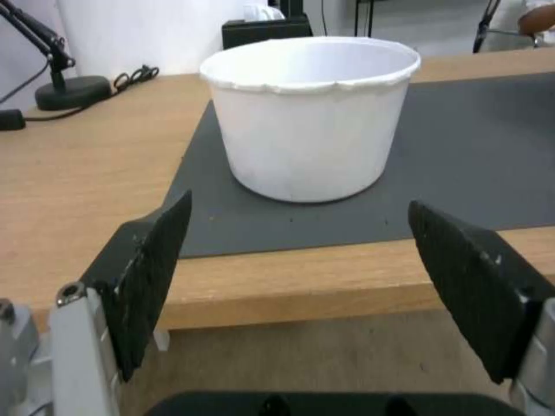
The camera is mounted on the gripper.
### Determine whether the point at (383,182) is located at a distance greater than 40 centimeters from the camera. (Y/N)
N

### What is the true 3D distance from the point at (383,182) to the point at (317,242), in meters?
about 0.111 meters

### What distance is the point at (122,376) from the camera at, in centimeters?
about 8.0 centimeters

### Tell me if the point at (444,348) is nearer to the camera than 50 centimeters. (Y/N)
N

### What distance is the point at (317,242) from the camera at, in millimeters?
about 247 millimeters

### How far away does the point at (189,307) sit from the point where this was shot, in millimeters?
about 216 millimeters

